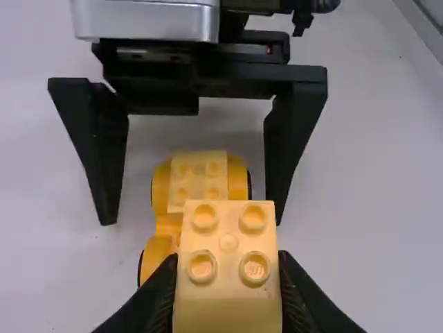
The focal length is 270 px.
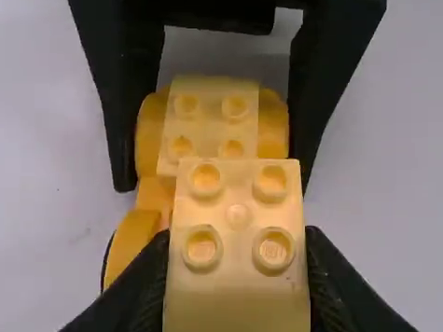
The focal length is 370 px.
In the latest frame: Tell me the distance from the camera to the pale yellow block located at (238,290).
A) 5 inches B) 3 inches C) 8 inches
B
